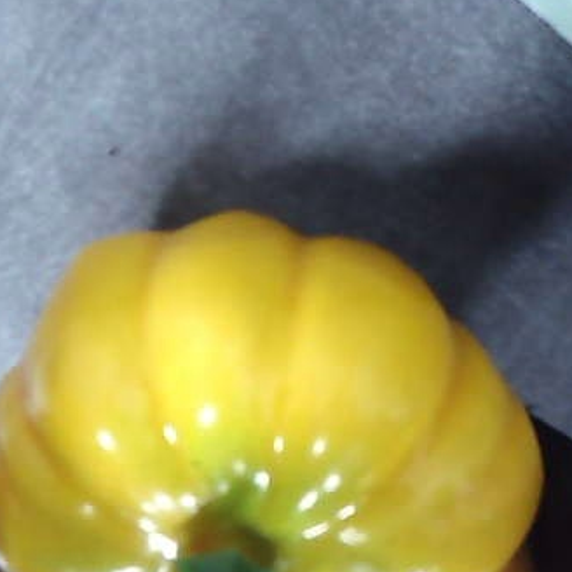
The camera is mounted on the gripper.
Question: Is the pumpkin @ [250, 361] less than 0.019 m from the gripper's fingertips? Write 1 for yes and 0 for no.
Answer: 0

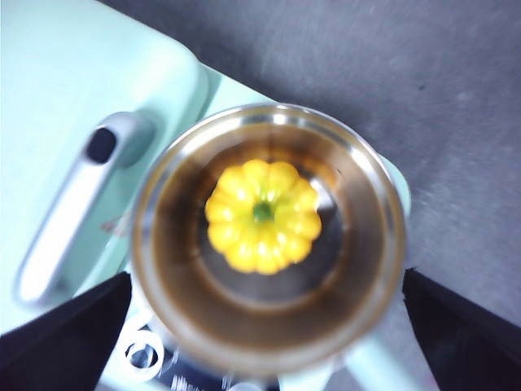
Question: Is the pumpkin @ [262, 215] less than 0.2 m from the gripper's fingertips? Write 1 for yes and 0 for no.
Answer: 1

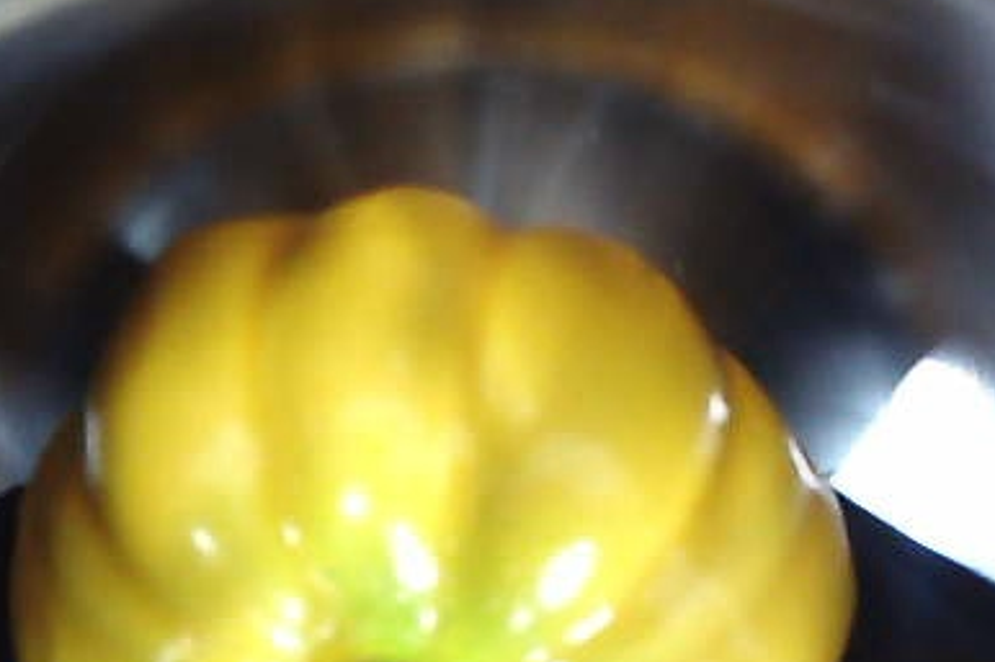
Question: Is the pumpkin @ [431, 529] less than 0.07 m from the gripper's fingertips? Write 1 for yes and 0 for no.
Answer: 1

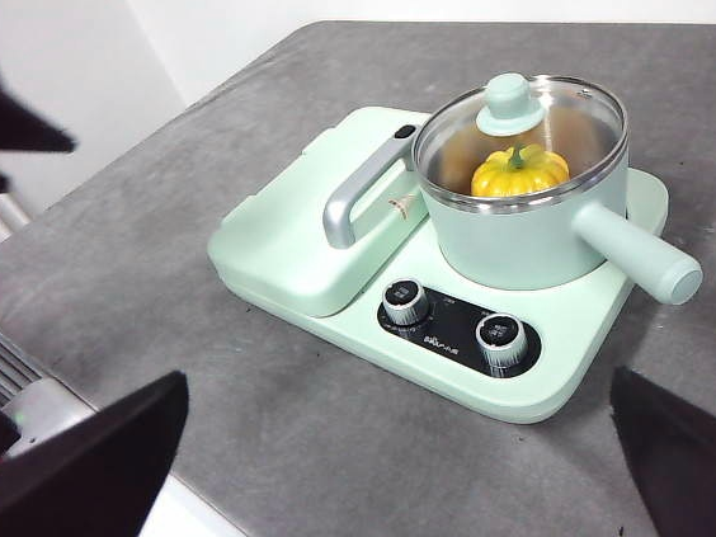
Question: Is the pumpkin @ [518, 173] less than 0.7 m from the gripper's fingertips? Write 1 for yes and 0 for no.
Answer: 1

